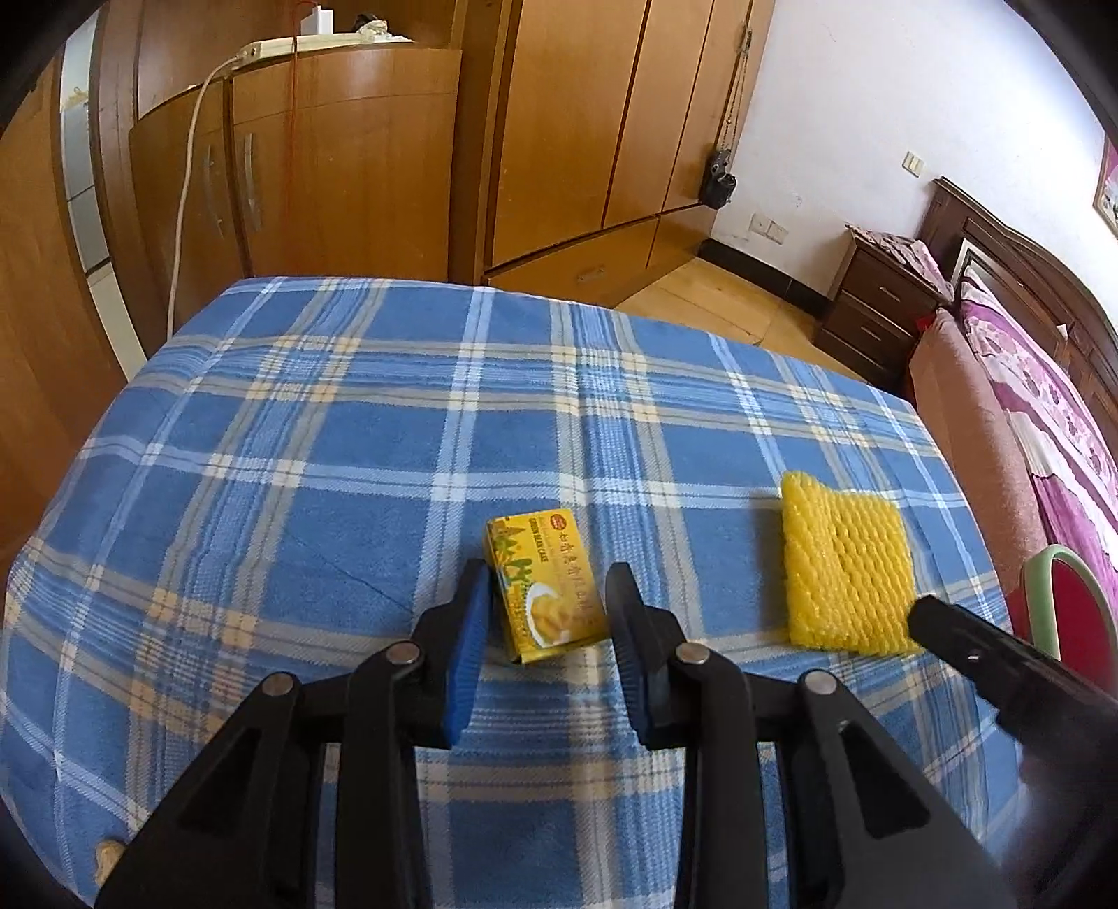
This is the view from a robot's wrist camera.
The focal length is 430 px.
How much is the width of the small yellow cardboard cake box? Give it in centimeters. Leave out the unit. -> 2.6
Say the depth of the dark nightstand. Give it in centimeters. Leave out the unit. -> 122.1
Which of the small yellow cardboard cake box and the blue plaid cloth is at the front, depth-wise? -> small yellow cardboard cake box
